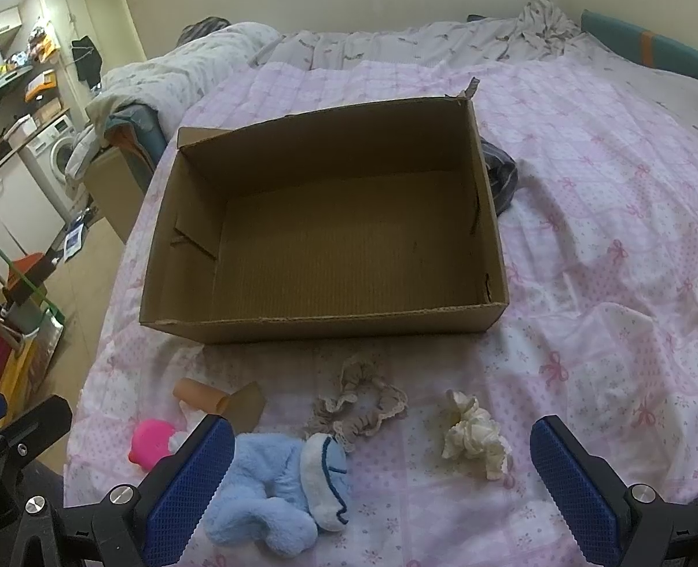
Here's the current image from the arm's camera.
Depth to the spot at pixel [313, 18], please. [inches]
52.4 inches.
What's the camera's distance to the spot at pixel [597, 313]? [inches]
9.5 inches.
How far is the spot at pixel [445, 556] from where the picture was taken? [inches]
6.4 inches.
How far does the camera sit from the spot at pixel [576, 198]? [inches]
13.5 inches.
